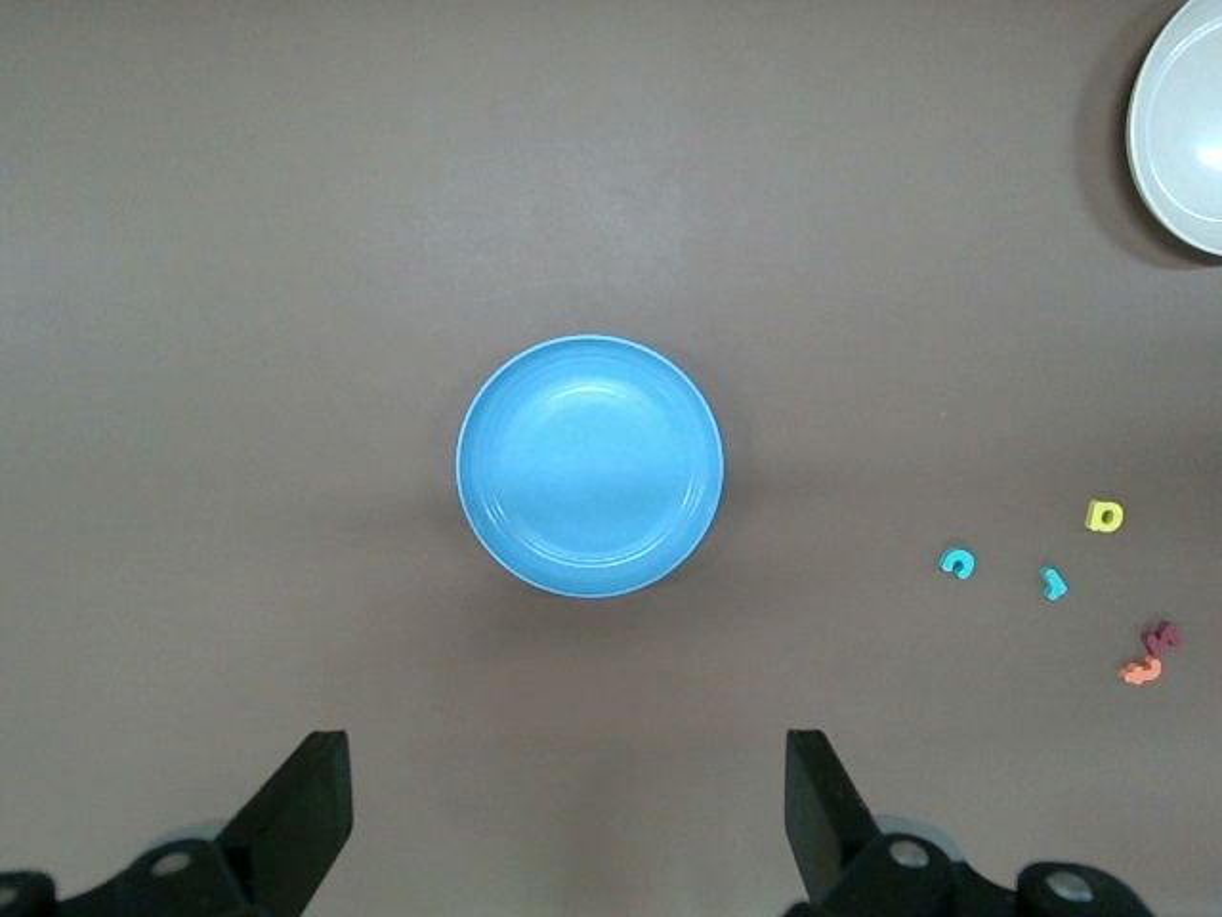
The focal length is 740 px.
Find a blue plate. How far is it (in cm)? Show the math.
Location: (592, 467)
Edges: (457, 467), (722, 467)
Span in pixels = 722 − 457 = 265 px
Actual span ≈ 19.7 cm
Depth = focal length × actual span ÷ span in pixels = 740 × 19.7 ÷ 265 = 55.0 cm
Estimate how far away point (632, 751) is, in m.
0.614
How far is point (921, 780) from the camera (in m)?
0.626
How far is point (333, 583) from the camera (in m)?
0.582
